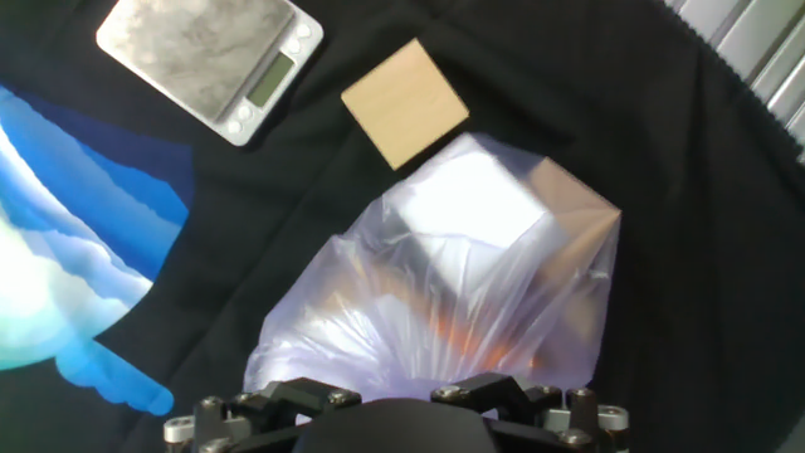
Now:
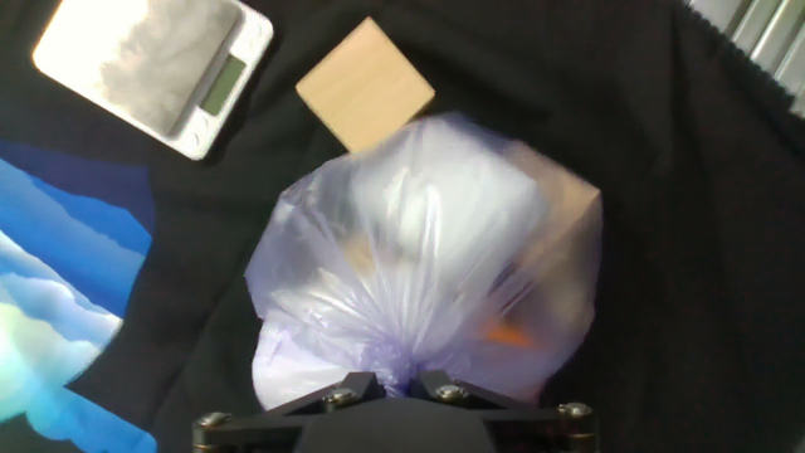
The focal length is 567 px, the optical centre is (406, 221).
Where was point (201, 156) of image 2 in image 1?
[243, 143]
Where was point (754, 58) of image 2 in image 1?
[769, 107]
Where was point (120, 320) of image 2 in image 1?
[151, 284]
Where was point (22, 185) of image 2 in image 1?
[73, 150]
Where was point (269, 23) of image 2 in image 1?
[320, 27]
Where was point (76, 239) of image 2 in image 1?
[118, 206]
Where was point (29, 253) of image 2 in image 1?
[72, 214]
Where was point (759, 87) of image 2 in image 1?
[771, 134]
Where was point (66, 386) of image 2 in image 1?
[94, 339]
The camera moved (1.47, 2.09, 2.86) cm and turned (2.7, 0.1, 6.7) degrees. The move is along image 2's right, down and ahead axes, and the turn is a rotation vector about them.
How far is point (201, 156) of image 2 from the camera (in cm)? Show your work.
Match in image 1: (243, 143)
Lens distortion: small
Without the rotation = (243, 143) rotated by (-2.7, -0.1, -6.7) degrees = (236, 189)
Disparity in x = 236 − 201 = 35 px
Pixels from centre = 236 − 406 = -170 px
Depth = (focal length × move right − pixels from centre × move ahead) / disparity = (567 × 1.47 − (-170) × 2.86) / 35 = (833.49 − (-486.2)) / 35 = 1319.69 / 35 = 37.7 cm
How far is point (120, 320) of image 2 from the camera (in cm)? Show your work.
Match in image 1: (151, 284)
Lens distortion: small
Without the rotation = (151, 284) rotated by (-2.7, -0.1, -6.7) degrees = (159, 341)
Disparity in x = 159 − 120 = 39 px
Pixels from centre = 159 − 406 = -247 px
Depth = (focal length × move right − pixels from centre × move ahead) / disparity = (567 × 1.47 − (-247) × 2.86) / 39 = (833.49 − (-706.42)) / 39 = 1539.91 / 39 = 39.5 cm
